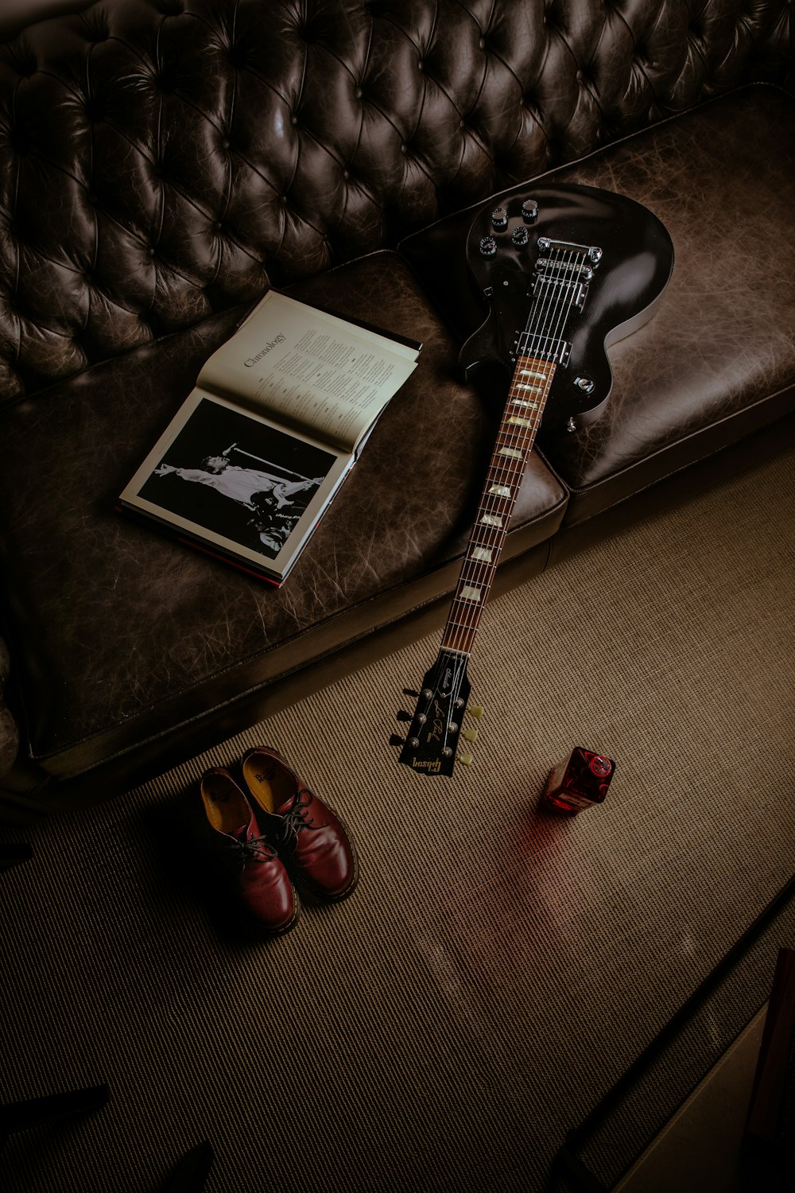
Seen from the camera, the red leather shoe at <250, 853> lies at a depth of 1.38 metres.
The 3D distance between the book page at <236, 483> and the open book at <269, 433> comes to 0.09 metres.
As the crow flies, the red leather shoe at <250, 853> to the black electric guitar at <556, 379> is 0.84 metres.
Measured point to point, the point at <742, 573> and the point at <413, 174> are 0.92 metres apart.
